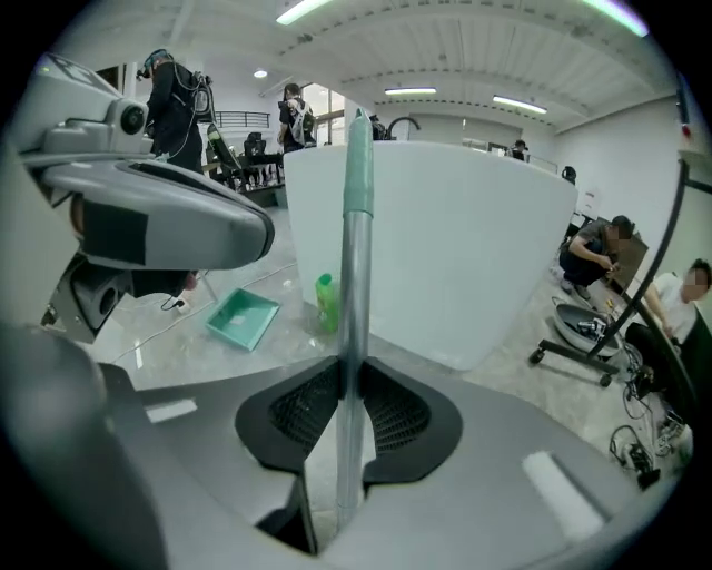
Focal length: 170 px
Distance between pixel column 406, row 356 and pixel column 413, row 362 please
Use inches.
1.1 inches
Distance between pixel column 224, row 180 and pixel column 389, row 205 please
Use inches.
148.8 inches
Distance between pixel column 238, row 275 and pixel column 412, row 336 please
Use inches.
38.8 inches
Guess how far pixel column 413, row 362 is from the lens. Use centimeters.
48.5 centimeters
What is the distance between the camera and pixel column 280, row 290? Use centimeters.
78.3 centimeters
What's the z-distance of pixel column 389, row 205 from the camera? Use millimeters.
330 millimeters
